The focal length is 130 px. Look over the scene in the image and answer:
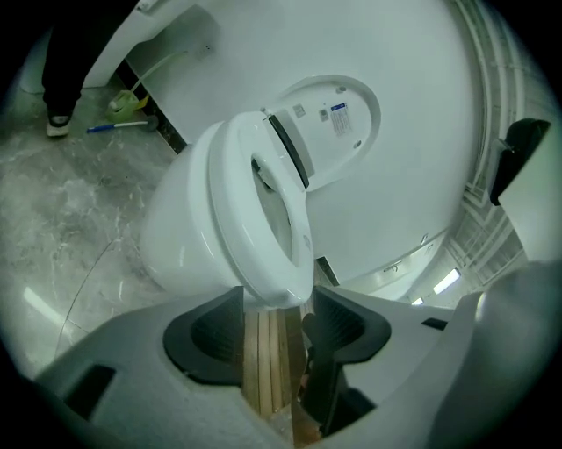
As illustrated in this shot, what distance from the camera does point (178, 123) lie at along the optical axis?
461 mm

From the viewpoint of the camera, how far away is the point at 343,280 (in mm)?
1539

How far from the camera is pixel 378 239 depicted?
1079 mm

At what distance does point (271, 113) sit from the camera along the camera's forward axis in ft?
1.243

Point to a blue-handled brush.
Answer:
(105, 127)

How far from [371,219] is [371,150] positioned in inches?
21.18

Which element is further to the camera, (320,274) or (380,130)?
(320,274)

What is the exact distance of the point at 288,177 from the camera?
41.7cm

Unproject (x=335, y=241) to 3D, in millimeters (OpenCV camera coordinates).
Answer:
(455, 158, 1045)

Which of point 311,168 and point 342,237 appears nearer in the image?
point 311,168

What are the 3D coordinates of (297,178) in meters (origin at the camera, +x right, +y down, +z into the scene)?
(0.060, -0.161, 0.467)

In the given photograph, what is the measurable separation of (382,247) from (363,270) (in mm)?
428

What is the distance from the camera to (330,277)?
1.462m

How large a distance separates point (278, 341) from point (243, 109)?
109.5 cm

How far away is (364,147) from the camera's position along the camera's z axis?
534 mm

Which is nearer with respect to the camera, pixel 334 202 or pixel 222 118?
pixel 222 118

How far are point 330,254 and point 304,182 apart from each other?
881mm

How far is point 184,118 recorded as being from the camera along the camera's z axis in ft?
1.489
